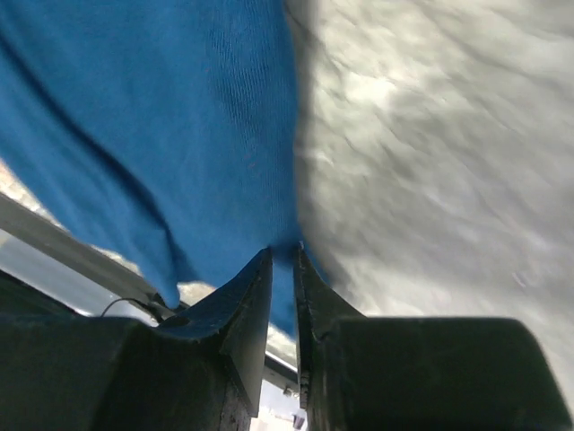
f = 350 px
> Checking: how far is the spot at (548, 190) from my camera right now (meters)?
Its depth is about 0.088 meters.
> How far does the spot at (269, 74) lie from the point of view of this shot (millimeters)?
Somewhere near 94 millimeters.
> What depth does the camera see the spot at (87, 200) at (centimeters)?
The camera is 21.3 centimeters from the spot at (87, 200).
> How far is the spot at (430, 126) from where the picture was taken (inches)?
3.4 inches, roughly.
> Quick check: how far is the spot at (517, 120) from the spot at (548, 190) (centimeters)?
Around 2.3 centimeters.
